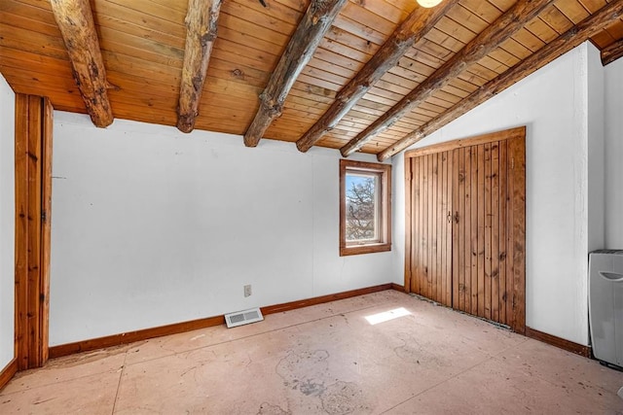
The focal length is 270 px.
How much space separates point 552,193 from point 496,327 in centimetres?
146

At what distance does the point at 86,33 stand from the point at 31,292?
1917 mm

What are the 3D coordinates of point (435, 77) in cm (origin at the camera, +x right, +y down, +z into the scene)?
(114, -120, 248)

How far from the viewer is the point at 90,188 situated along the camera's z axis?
2.39 m

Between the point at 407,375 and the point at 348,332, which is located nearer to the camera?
the point at 407,375

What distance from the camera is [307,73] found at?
7.54 ft

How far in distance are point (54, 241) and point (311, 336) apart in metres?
2.40

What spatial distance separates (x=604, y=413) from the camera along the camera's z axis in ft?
5.41

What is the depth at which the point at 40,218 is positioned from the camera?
210 cm

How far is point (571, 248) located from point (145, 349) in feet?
12.7

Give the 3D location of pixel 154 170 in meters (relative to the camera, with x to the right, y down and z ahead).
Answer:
(-1.53, -0.36, 2.62)

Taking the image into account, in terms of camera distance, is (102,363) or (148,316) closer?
(102,363)

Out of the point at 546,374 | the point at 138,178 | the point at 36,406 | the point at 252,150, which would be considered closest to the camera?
the point at 36,406

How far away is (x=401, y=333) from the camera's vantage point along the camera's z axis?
8.92 feet

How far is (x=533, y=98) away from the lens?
104 inches

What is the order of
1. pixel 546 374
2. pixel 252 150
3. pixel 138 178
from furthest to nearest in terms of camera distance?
pixel 252 150, pixel 138 178, pixel 546 374

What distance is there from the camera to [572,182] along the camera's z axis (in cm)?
237

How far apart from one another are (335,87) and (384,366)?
245cm

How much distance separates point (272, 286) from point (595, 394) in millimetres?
2784

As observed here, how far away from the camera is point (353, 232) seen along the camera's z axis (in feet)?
13.3

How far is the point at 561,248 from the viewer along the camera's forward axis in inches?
96.6

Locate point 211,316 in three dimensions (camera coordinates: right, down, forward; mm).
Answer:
(-1058, 1156, 2867)
